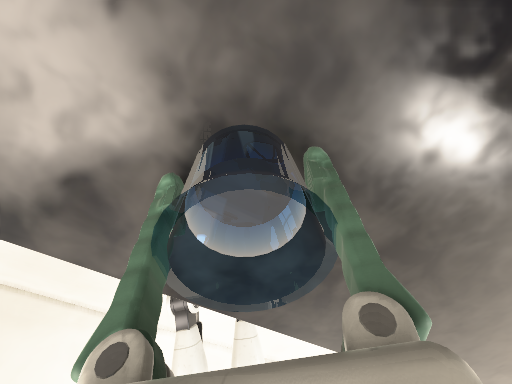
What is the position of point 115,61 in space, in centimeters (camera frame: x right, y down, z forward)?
(-8.7, -8.1, 14.5)

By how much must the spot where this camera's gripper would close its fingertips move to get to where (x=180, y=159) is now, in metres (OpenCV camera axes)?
(-0.050, -0.016, 0.004)

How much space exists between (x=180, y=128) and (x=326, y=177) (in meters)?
0.108

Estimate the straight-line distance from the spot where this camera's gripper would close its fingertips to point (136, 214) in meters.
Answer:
0.104

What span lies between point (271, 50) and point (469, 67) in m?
0.137

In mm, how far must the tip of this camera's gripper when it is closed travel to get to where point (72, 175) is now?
135

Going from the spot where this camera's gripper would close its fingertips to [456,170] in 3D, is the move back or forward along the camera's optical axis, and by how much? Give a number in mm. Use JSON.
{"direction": "forward", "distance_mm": 25}

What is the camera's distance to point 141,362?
65mm

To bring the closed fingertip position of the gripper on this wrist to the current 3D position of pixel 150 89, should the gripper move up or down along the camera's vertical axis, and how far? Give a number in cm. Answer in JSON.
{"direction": "up", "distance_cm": 5.9}

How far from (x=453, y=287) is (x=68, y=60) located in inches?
17.16

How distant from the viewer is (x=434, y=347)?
0.049 m

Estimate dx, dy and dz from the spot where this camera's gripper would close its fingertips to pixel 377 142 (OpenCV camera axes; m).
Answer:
(0.104, -0.030, 0.007)

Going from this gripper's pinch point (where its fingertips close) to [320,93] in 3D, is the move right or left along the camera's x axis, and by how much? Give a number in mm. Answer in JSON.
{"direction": "right", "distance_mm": 53}

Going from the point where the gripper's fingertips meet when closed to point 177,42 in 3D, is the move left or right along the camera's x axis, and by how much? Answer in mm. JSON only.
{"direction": "left", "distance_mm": 39}

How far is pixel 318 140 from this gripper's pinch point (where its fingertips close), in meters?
0.065

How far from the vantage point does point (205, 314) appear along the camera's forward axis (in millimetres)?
1704

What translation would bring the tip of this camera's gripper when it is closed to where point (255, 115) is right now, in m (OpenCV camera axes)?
(0.008, -0.046, -0.010)

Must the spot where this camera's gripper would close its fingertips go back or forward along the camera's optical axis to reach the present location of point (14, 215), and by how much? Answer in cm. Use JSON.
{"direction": "forward", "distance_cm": 2.1}

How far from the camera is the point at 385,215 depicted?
0.728 feet

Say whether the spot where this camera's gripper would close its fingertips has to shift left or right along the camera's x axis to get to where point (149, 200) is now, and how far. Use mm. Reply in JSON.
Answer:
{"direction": "left", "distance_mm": 82}
